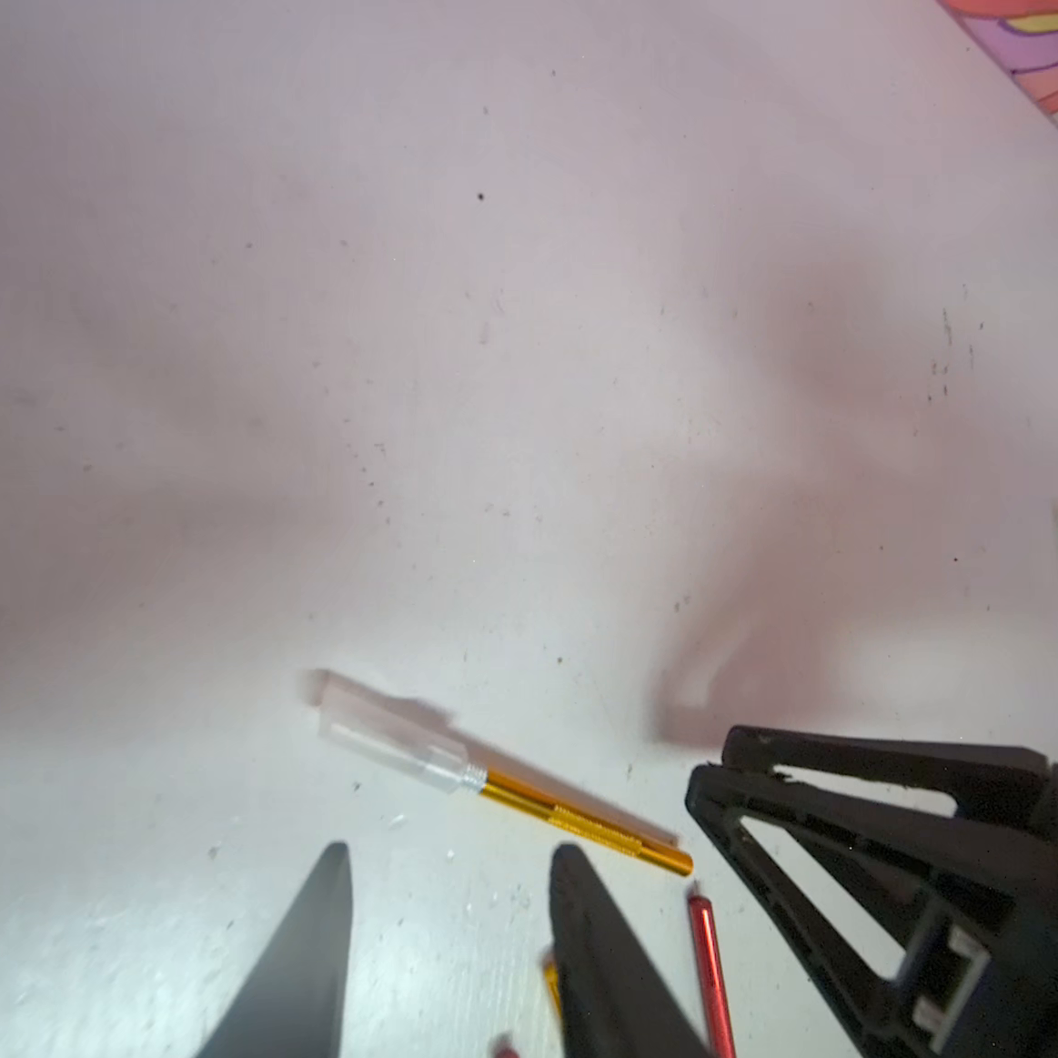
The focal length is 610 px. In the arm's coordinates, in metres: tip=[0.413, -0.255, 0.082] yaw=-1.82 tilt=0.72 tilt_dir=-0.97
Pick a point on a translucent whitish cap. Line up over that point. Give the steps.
Translucent whitish cap: pixel (358, 721)
Spot straight below the gripper: (315, 764)
Offset right in the picture ≈ 0.011 m
Offset up in the picture ≈ 0.008 m
Picture right, in the arm's axes = (cos(yaw), sin(yaw)) = (cos(-1.82), sin(-1.82)) = (-0.247, -0.969)
Picture up, in the arm's axes = (-sin(yaw), cos(yaw)) = (0.969, -0.247)
Move = offset right × picture right + offset up × picture up = 0.011 × (-0.247, -0.969) + 0.008 × (0.969, -0.247) = (0.005, -0.013) m
Target = tip + move = (0.413, -0.255) + (0.005, -0.013) = (0.418, -0.268) m
Length of the move = √(0.005² + (-0.013)²) = 0.014 m
Lined up before moving (within 0.02 m)? 0.014 < 0.02, so yes
